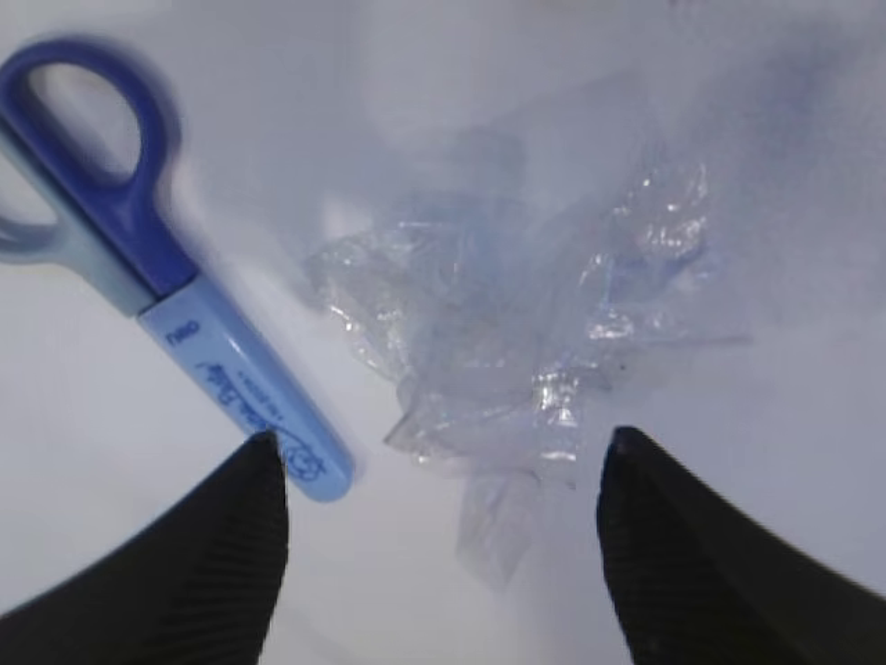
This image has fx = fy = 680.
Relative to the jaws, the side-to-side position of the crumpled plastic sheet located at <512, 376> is 2 centimetres to the right.
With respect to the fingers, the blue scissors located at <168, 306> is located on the left.
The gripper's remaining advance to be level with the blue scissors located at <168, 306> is 4 centimetres.
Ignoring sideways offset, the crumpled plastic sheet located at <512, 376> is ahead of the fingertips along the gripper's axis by 5 centimetres.
